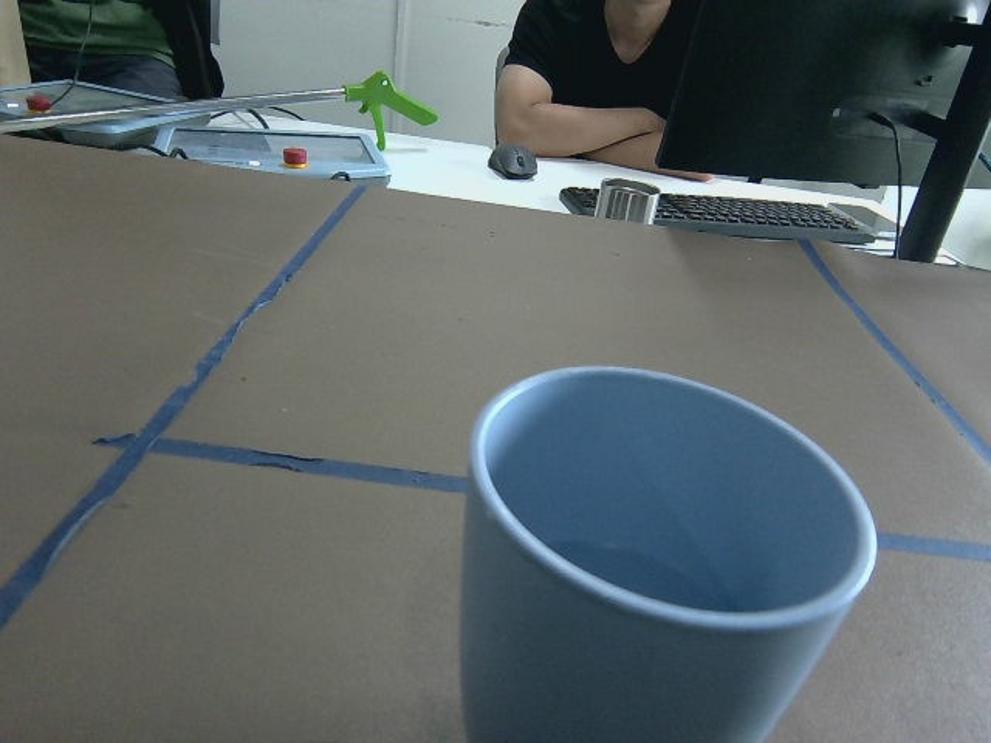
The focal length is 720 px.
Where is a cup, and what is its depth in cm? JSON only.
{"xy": [669, 550], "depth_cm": 18.4}
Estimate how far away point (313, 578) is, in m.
0.244
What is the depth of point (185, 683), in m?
0.204
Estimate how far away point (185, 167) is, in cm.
63.0
